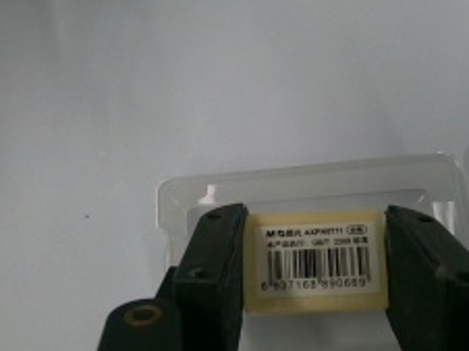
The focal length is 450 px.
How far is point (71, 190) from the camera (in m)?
0.135
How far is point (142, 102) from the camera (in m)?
0.141
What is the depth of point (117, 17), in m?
0.151
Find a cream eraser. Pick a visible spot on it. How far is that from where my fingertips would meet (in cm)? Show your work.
Where the fingertips would meet: at (304, 233), depth ≈ 11.2 cm
Cream eraser: at (318, 239), depth ≈ 8.8 cm
Forward = object depth - fingertip depth = 8.8 - 11.2 = -2.4 cm
Right of the fingertips ≈ 0.1 cm
Down from the fingertips ≈ 0.0 cm
Total distance = √(forward² + right² + down²) = √((-2.4)² + 0.1² + 0.0²) = 2.4 cm
